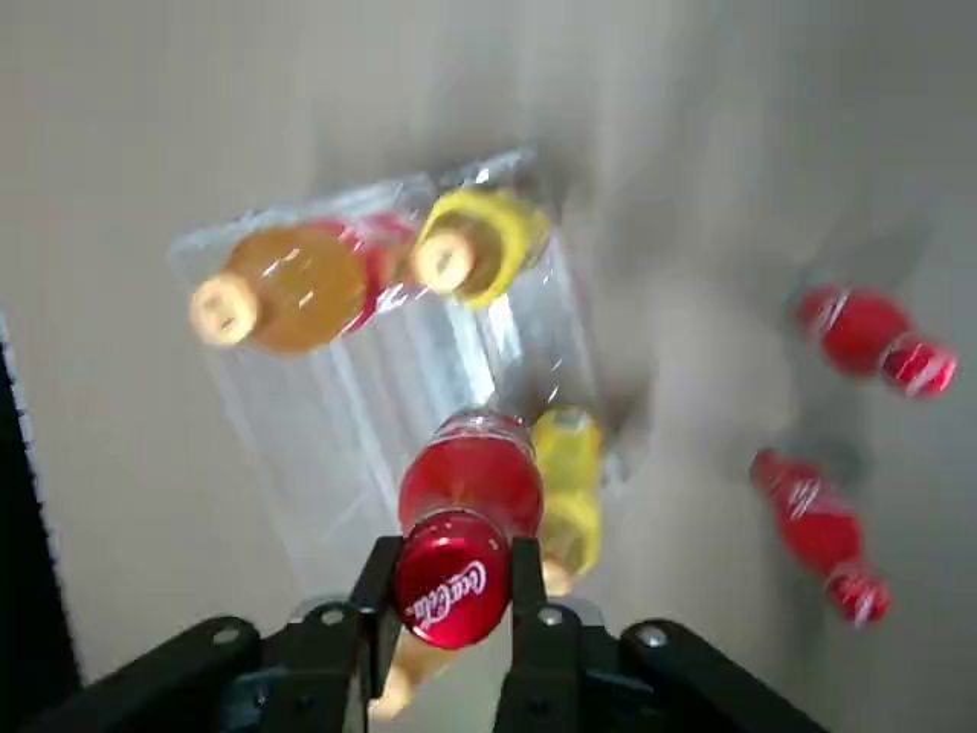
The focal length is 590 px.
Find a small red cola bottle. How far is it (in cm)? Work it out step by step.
Position in the image: (819, 526)
Opposite edges: (758, 451), (885, 610)
Apparent span = √((885 - 758)² + (610 - 451)²) = 203 px
Physical span ≈ 15.2 cm
Distance = focal length × physical span / apparent span = 590 × 15.2 / 203 = 44.2 cm
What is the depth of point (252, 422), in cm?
60.0
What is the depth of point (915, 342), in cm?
32.4
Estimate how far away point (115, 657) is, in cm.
73.6
